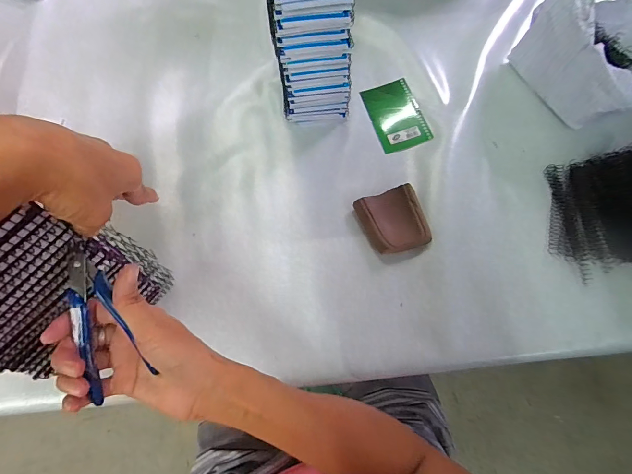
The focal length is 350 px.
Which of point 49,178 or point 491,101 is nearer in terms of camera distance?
point 49,178

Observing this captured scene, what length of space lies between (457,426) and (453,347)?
1.027m

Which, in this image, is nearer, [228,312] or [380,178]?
[228,312]

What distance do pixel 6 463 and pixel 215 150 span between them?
1.347 m

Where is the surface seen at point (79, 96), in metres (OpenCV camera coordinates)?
(-0.412, -0.246, 0.607)

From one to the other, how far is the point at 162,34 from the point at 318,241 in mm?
513

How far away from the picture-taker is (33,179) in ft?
0.588

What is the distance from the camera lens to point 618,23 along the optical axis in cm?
62.0

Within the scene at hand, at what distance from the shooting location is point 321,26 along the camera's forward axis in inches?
16.94

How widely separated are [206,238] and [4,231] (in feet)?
0.890

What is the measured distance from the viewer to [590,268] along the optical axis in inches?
18.55

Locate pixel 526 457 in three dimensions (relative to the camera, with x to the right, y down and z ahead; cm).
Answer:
(67.5, 70.9, 111.5)

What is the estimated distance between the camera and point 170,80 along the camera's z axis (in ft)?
2.003

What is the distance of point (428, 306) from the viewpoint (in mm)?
458

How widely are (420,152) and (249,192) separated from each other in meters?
0.278

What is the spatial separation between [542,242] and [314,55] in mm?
408

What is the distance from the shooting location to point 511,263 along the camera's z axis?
0.483m

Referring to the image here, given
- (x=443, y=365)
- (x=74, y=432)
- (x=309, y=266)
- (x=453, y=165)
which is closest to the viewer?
(x=443, y=365)

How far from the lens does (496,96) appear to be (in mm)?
599

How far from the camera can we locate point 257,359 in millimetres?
436

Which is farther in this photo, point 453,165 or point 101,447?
point 101,447

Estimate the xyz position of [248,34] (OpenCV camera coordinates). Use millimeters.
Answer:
(-128, -380, 653)

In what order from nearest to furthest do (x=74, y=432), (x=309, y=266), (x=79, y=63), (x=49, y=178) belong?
(x=49, y=178) → (x=309, y=266) → (x=79, y=63) → (x=74, y=432)
